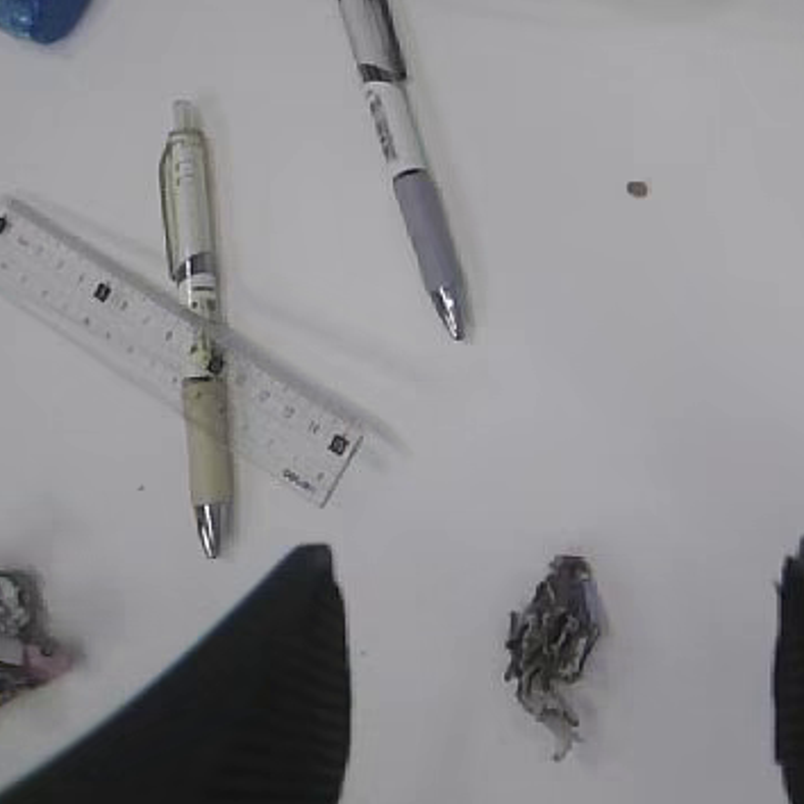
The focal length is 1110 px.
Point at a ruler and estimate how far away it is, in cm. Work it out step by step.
Pixel: (291, 428)
Edges: (139, 384), (187, 313)
Apparent span = √((187 - 139)² + (384 - 313)²) = 86 px
Physical span ≈ 2.8 cm
Depth = focal length · physical span / apparent span = 1110 · 2.8 / 86 = 36.1 cm
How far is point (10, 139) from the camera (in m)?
0.39
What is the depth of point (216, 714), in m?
0.08
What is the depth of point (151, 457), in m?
0.36
